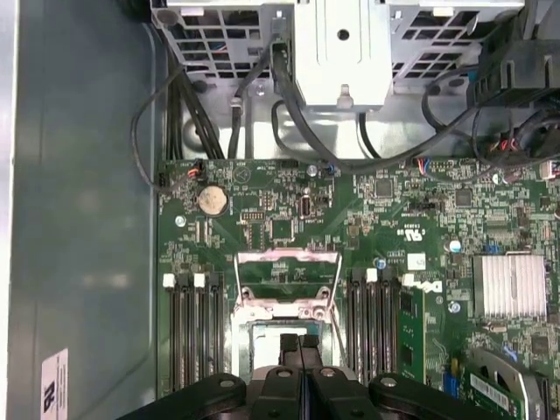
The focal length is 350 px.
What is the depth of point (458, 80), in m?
0.264
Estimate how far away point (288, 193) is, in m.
0.250
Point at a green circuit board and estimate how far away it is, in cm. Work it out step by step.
Location: (397, 218)
Endpoints: (356, 372), (361, 176)
Span in pixels = √((361 - 356)² + (372 - 176)²) = 196 px
Actual span ≈ 13.8 cm
Distance from the camera = focal length × actual span / span in pixels = 350 × 13.8 / 196 = 24.6 cm
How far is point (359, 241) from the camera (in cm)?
24.8
